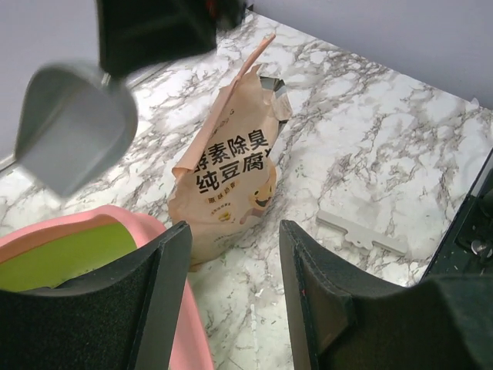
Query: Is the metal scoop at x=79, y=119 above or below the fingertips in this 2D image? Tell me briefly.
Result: The metal scoop at x=79, y=119 appears above the fingertips in the 2D image.
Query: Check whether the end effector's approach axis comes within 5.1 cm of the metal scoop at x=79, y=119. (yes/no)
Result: No
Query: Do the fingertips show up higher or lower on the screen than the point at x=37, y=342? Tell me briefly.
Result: In the 2D image, the fingertips appear higher than the point at x=37, y=342.
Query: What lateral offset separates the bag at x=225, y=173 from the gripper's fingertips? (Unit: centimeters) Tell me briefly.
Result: Looks like 2.0 cm to the left.
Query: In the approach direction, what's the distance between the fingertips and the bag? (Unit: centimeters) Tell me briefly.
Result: 16.6 cm more.
